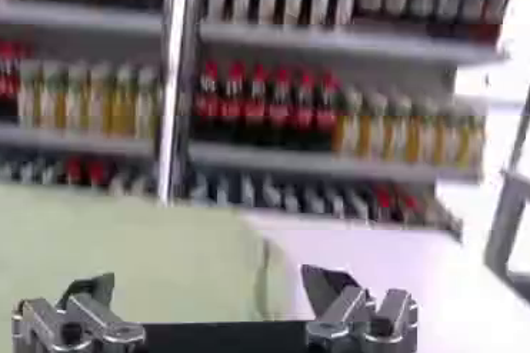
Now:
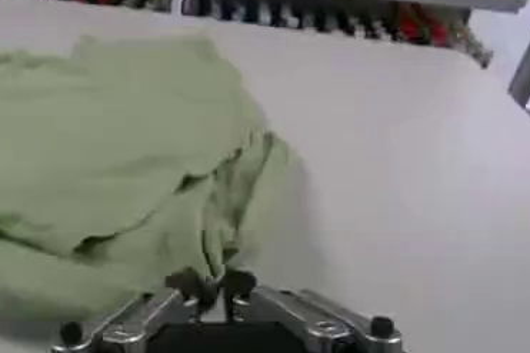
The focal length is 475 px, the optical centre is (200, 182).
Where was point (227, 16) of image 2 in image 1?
[212, 194]
